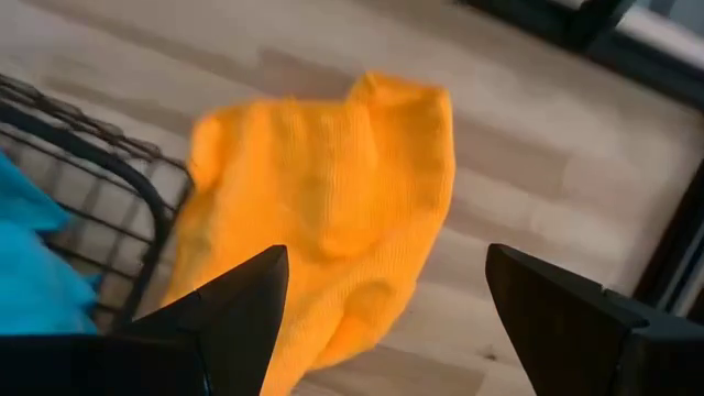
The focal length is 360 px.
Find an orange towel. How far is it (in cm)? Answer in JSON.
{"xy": [323, 175], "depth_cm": 22.8}
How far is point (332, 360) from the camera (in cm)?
23.1
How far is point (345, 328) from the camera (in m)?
0.225
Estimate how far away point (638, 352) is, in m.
0.056
